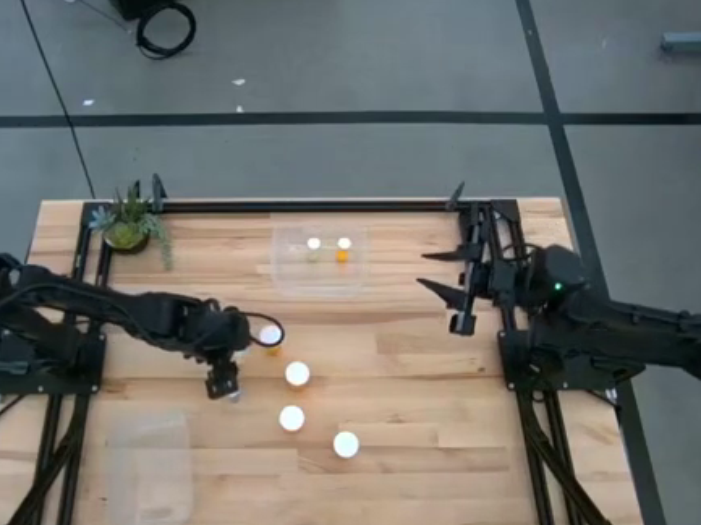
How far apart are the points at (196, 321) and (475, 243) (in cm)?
45.1
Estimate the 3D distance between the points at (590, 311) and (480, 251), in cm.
19.3
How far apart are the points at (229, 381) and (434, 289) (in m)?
0.38
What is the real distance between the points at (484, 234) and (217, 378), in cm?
50.0
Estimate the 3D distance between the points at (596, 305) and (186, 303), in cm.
64.0
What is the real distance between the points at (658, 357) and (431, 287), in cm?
38.5
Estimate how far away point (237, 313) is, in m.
0.82
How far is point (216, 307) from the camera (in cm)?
94.8
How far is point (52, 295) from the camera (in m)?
0.68
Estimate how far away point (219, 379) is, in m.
0.89
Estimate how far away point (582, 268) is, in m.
0.75
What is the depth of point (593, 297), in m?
0.81
